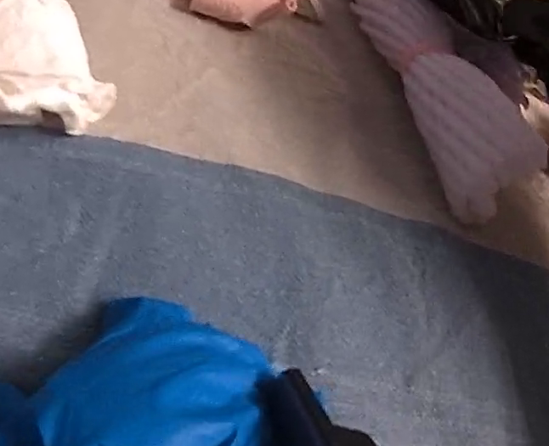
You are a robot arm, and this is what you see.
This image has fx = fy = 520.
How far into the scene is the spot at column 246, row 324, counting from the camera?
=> 0.150 m.
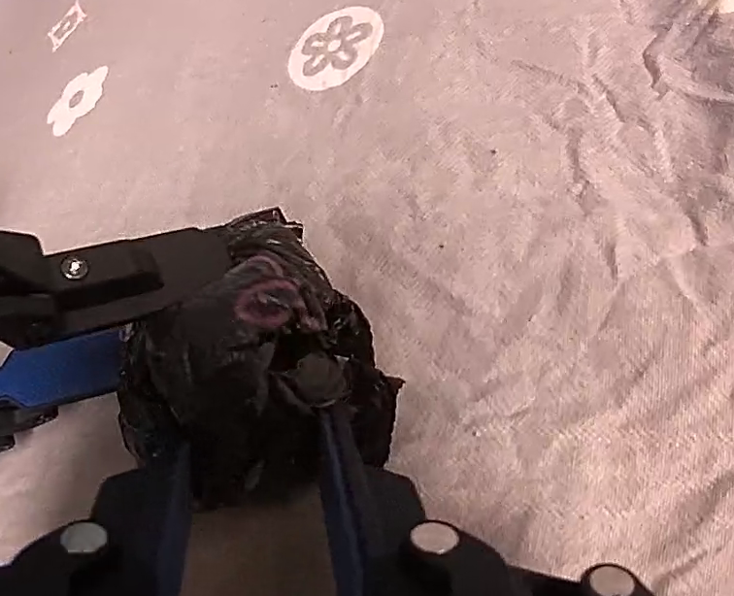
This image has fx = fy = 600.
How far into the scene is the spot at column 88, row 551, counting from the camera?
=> 0.070 m.
